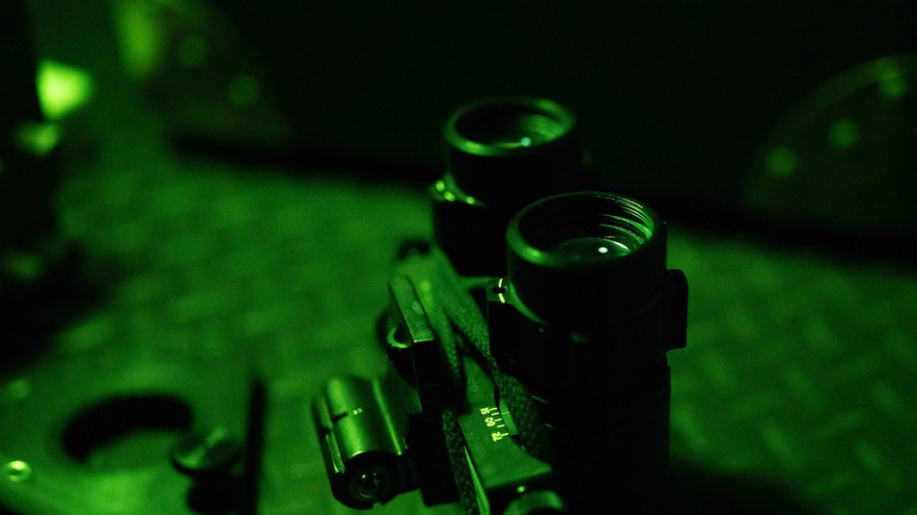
Q: Is the lens housing located at [500, 174] more in the foreground than the spot at pixel [836, 343]? Yes or no?
A: yes
Q: Say which is more distant from the camera: the spot at pixel [831, 30] or the objective lens located at [586, 257].
A: the spot at pixel [831, 30]
Q: Is the spot at pixel [224, 481] at a shallower depth than the spot at pixel [491, 452]? Yes or no?
A: no
Q: Can you estimate how far the spot at pixel [491, 452] is from the objective lens located at [586, 257]? Round it. Spell it out.
A: six centimetres
